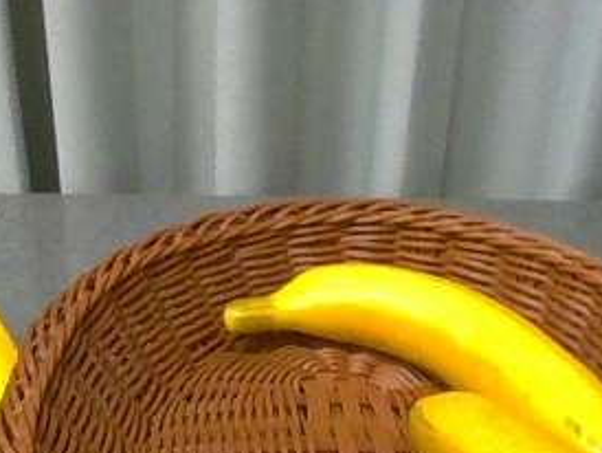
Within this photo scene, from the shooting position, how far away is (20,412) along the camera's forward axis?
27.5 cm

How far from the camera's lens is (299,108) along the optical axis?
0.669 metres

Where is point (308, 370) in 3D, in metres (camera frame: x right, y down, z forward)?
(0.003, 0.067, 0.406)

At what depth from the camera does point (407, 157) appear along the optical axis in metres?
0.668

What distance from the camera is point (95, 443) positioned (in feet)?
1.030

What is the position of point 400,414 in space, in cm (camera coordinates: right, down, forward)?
(4.3, 8.1, 37.8)

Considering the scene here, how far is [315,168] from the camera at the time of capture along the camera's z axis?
68.6cm

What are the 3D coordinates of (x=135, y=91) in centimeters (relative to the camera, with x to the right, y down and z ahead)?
(-12.3, -9.8, 64.9)

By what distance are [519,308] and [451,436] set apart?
10.6 cm

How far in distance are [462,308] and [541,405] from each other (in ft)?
0.210

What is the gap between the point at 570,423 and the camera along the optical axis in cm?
32.7

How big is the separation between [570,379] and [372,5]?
363mm

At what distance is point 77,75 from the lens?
0.615 m

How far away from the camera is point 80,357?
0.331 meters

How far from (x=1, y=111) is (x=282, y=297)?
0.311 meters

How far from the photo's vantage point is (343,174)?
68.7 centimetres

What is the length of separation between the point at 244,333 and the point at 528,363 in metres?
0.127
